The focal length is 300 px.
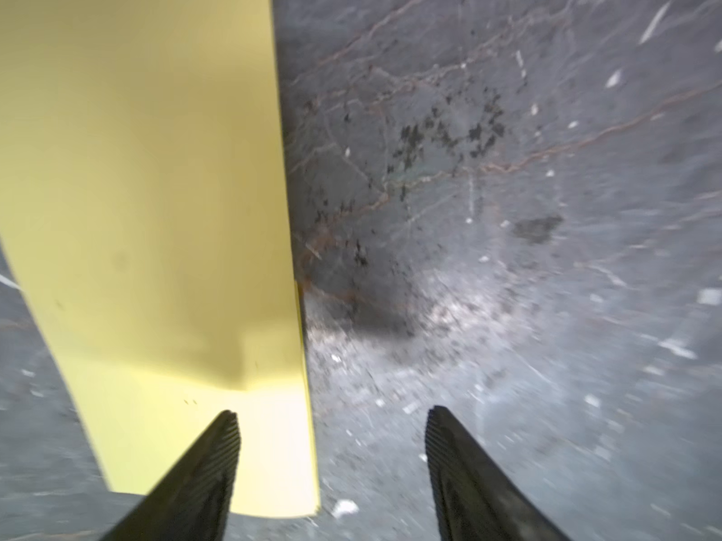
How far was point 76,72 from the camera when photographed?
75 millimetres

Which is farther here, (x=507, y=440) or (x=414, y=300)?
(x=507, y=440)

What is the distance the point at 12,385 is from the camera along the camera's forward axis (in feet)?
0.366

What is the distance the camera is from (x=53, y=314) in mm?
101

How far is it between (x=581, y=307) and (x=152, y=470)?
0.599 ft

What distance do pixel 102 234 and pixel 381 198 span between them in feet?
0.301

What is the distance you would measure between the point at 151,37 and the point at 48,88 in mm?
35

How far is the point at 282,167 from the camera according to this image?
0.087m

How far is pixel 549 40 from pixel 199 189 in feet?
0.339

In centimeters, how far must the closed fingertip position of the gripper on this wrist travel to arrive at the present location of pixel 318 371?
2.3

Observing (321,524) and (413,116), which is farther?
(321,524)

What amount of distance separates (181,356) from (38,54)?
0.316 feet

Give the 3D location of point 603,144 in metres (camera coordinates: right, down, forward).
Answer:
(0.067, -0.033, 0.090)

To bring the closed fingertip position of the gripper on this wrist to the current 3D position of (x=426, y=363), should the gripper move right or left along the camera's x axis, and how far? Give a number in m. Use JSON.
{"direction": "right", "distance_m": 0.034}

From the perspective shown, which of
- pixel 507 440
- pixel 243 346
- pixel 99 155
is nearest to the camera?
pixel 99 155

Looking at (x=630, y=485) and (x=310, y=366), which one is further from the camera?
(x=630, y=485)

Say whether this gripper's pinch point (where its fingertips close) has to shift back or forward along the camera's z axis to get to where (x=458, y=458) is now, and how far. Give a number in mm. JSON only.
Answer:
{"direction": "back", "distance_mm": 18}

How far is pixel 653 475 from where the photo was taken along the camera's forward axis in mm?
139

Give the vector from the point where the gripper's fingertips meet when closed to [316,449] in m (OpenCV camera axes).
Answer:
(-0.009, 0.023, 0.033)

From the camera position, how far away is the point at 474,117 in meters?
0.086

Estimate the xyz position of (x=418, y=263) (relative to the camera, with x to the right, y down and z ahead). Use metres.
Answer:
(0.018, -0.002, 0.101)

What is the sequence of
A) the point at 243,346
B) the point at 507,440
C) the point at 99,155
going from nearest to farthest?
the point at 99,155
the point at 243,346
the point at 507,440

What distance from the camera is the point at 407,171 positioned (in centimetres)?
9.0

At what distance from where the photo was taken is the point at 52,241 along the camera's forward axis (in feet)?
0.300

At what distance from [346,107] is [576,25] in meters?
0.060

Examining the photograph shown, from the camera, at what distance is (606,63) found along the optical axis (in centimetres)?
8.3

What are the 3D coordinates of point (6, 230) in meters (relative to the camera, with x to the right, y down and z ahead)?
(-0.119, -0.012, 0.089)
